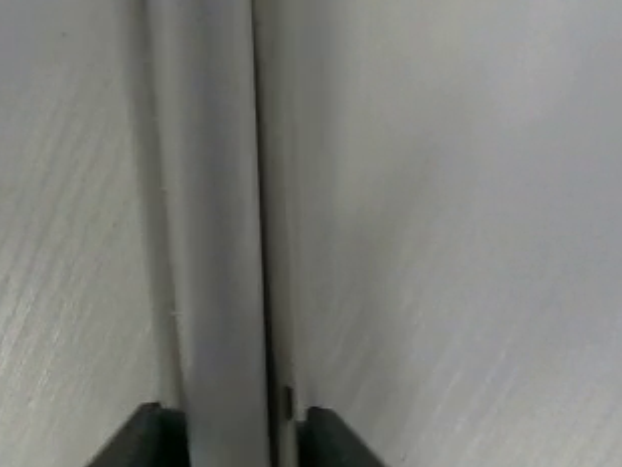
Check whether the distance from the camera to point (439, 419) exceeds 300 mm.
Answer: No
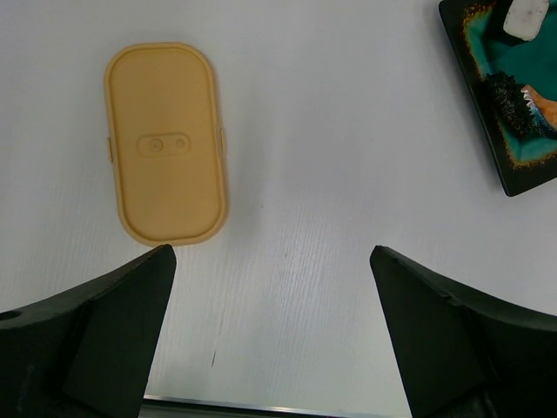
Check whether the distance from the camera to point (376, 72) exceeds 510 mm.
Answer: No
